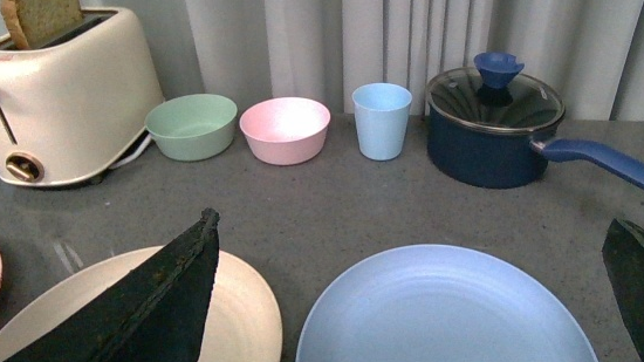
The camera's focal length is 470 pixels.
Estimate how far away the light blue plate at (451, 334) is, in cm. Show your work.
Physical size ≈ 21.5 cm
Edge pixels: (305, 323), (577, 323)
Size in pixels = 577 − 305 = 272 px
Depth = focal length × physical size ÷ size in pixels = 470 × 21.5 ÷ 272 = 37.2 cm
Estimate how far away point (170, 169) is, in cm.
59.1
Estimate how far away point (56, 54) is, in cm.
49.3
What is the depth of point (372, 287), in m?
0.411
